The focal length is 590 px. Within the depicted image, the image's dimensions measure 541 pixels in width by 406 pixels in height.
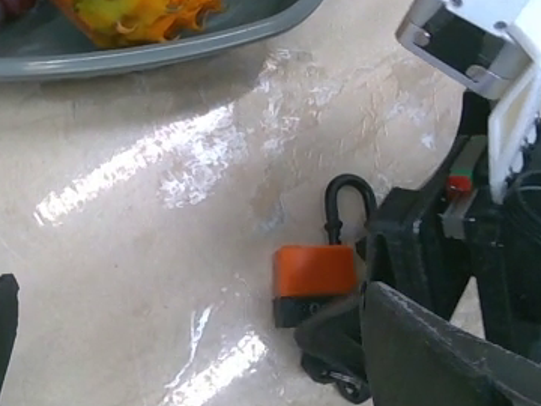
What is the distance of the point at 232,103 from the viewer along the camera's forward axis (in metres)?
0.328

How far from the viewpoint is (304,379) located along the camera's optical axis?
31.9cm

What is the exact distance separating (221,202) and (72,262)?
8.4 cm

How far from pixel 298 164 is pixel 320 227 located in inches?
1.48

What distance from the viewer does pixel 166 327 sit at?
0.987ft

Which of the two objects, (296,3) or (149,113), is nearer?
(296,3)

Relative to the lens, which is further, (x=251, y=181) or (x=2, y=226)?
(x=251, y=181)

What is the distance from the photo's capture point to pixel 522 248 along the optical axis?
8.09 inches

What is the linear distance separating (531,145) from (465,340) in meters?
0.135

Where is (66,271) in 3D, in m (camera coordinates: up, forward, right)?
(-0.035, 0.289, -0.103)

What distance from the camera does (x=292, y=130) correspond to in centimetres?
33.7

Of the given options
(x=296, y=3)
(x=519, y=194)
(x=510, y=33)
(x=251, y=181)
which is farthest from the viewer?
(x=251, y=181)

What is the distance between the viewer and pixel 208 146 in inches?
12.61

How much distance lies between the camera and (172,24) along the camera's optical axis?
0.263 m

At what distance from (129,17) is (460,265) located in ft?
0.540

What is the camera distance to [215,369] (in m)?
0.306

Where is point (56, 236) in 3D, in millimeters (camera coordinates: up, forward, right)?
(-17, 290, -109)

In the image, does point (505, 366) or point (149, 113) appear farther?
point (149, 113)

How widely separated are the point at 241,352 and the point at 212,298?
3.2 centimetres

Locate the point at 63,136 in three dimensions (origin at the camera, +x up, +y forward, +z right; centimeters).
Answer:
(3.5, 29.7, -10.8)

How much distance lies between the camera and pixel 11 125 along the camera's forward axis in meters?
0.290

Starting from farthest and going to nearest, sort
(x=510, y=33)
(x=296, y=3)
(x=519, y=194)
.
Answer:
1. (x=296, y=3)
2. (x=519, y=194)
3. (x=510, y=33)
